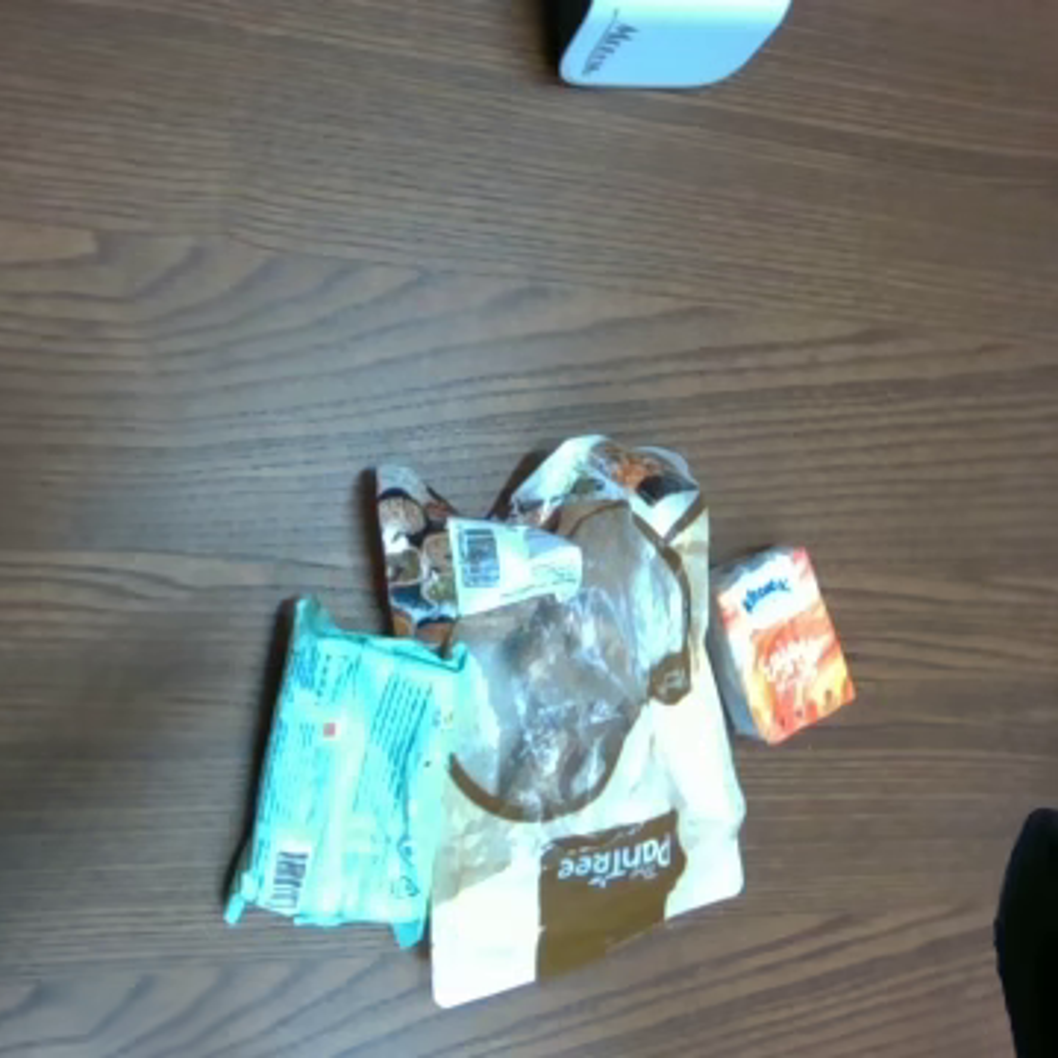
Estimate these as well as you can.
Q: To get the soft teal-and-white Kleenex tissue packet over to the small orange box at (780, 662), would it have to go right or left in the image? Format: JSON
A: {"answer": "right"}
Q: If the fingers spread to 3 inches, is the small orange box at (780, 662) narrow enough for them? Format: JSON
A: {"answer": true}
